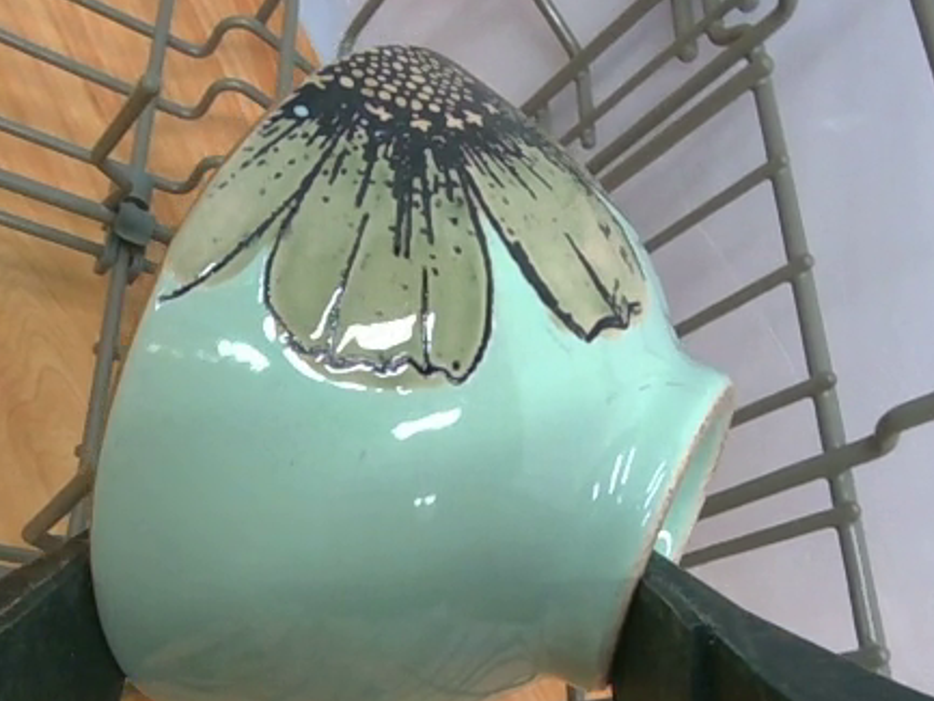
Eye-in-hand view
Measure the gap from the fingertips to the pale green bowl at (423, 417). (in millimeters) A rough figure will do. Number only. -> 45
